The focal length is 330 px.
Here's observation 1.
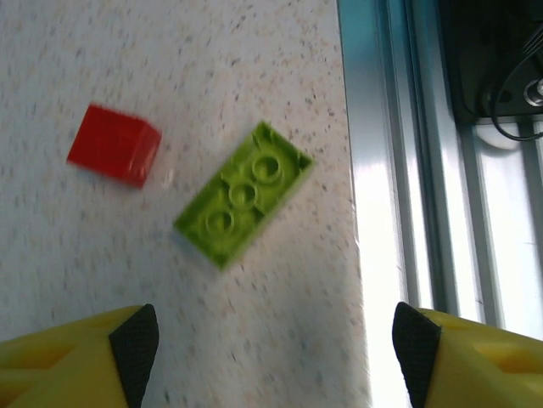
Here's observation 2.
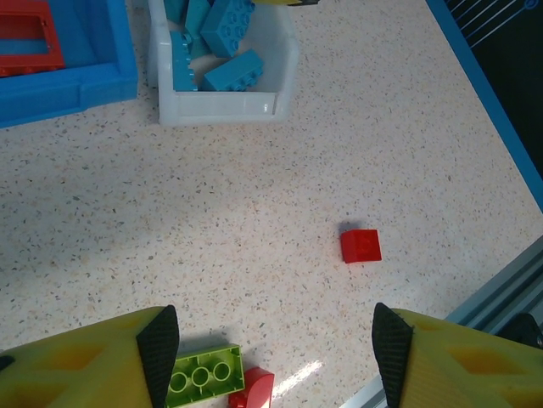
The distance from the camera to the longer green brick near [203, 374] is 24.2 centimetres.
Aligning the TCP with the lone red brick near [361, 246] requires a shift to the right.
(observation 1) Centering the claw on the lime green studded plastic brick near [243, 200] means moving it 1.5 centimetres left and 0.6 centimetres up.
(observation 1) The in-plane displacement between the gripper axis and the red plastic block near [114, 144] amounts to 7.8 centimetres left and 2.6 centimetres up.
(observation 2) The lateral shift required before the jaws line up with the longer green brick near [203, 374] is 5.3 centimetres left.
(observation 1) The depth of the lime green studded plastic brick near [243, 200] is 15.1 centimetres.
